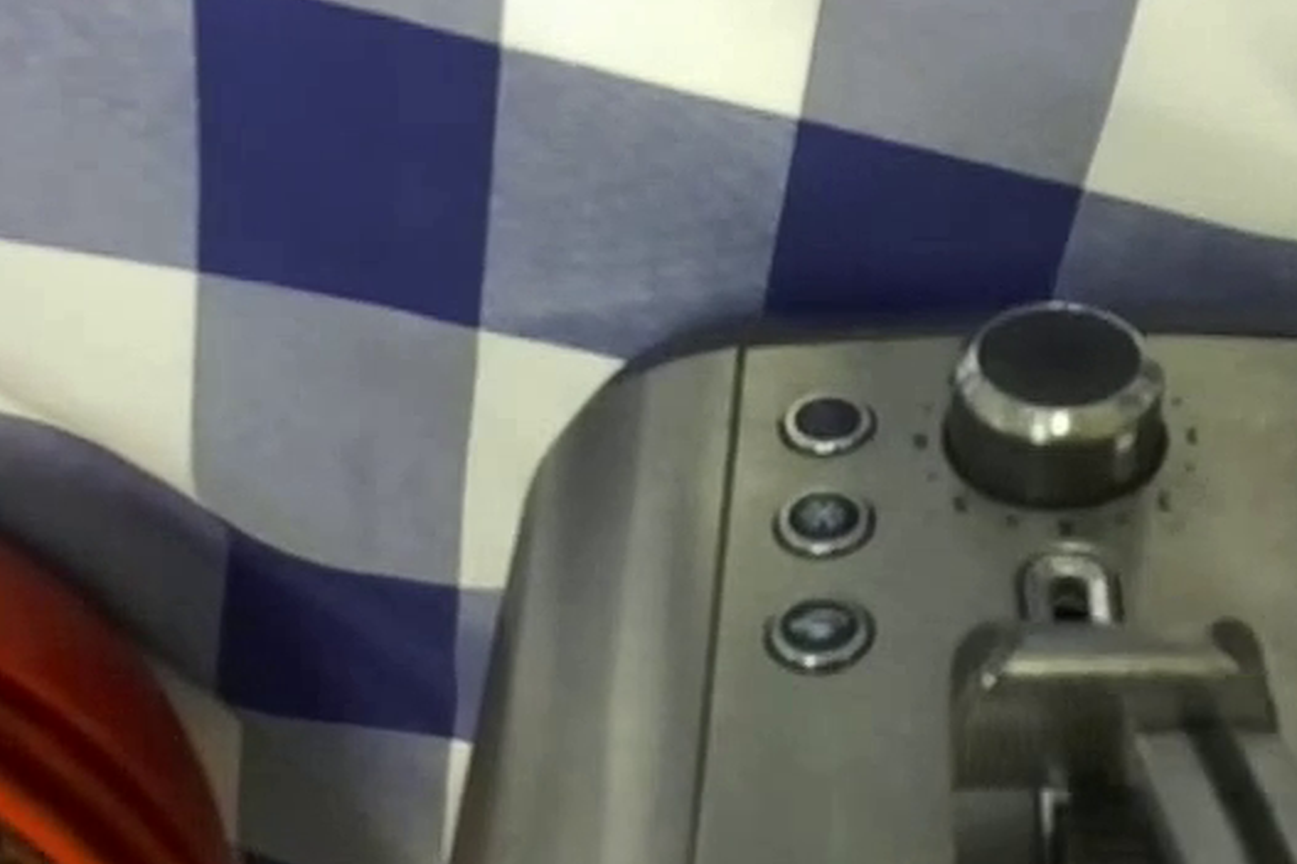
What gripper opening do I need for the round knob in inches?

Close to 1.0 inches.

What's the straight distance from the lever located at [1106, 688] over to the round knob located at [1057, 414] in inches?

The distance is about 1.7 inches.

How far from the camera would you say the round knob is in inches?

Roughly 7.9 inches.

